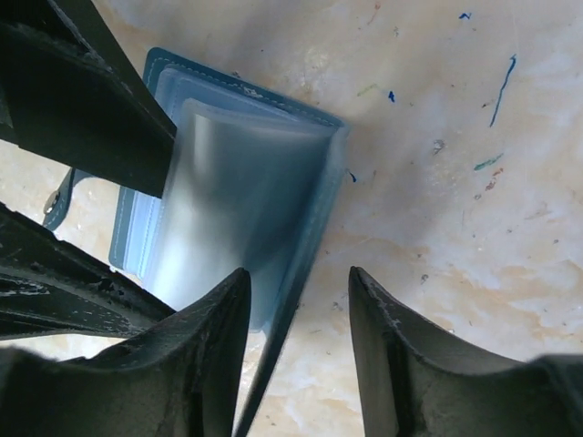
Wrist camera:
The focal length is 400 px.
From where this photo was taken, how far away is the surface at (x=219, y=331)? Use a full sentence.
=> Seen from the camera, the surface at (x=219, y=331) lies at a depth of 9.8 cm.
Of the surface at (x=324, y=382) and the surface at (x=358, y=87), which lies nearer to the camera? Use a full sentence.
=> In the depth comparison of the surface at (x=324, y=382) and the surface at (x=358, y=87), the closer one is the surface at (x=358, y=87).
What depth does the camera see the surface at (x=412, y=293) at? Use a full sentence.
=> The surface at (x=412, y=293) has a depth from the camera of 17.0 cm.
